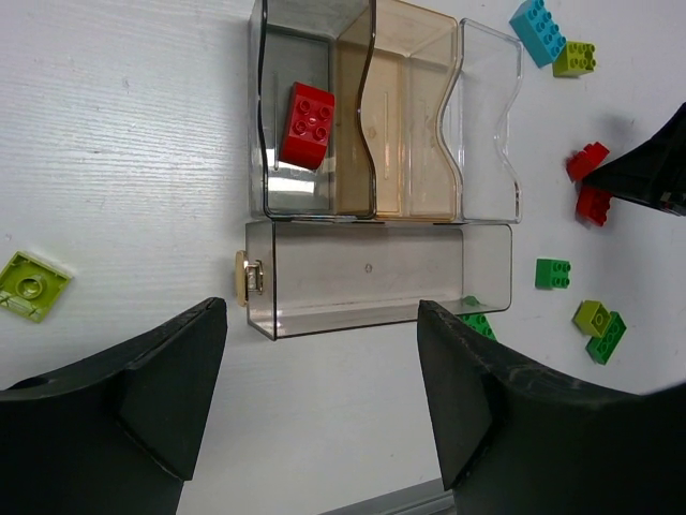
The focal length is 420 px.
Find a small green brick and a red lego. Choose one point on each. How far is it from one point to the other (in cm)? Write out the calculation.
Small green brick: pixel (601, 348), depth ≈ 52.1 cm
Red lego: pixel (311, 113), depth ≈ 32.1 cm
Offset across the image ≈ 41.5 cm
Depth offset = 52.1 - 32.1 = 20.0 cm
Total distance = √(offset across the image² + depth offset²) = √(41.5² + 20.0²) = 46.1 cm
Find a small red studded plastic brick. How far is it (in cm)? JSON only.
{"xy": [584, 161], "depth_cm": 48.1}
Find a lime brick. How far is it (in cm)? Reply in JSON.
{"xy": [32, 284], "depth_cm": 25.9}
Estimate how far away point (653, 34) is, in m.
0.570
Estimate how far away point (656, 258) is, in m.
0.593
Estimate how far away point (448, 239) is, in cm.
41.8
